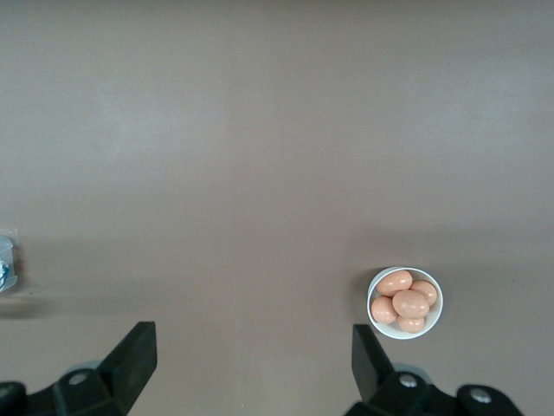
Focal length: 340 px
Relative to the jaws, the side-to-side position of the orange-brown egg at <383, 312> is 180 millimeters to the right.
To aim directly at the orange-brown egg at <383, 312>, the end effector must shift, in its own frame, down.
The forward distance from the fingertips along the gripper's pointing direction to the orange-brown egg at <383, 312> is 348 millimeters.
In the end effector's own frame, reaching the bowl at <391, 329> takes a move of 197 millimeters to the right, 178 millimeters down and 357 millimeters forward.
